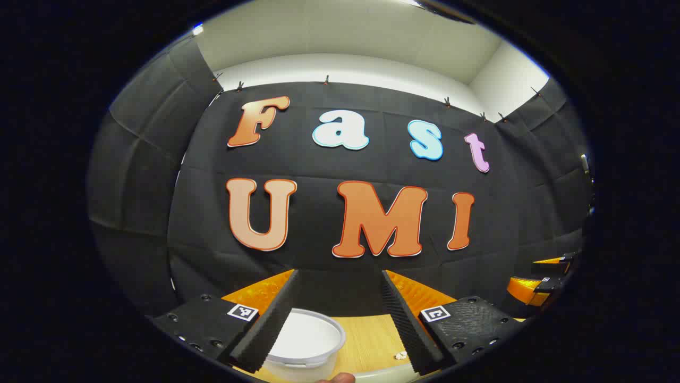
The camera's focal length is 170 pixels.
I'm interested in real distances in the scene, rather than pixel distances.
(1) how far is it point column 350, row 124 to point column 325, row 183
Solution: They're about 31.5cm apart.
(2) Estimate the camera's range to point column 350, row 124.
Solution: 64.3cm.
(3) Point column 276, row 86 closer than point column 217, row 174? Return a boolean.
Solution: false
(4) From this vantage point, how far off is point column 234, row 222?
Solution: 51.5cm from the camera.
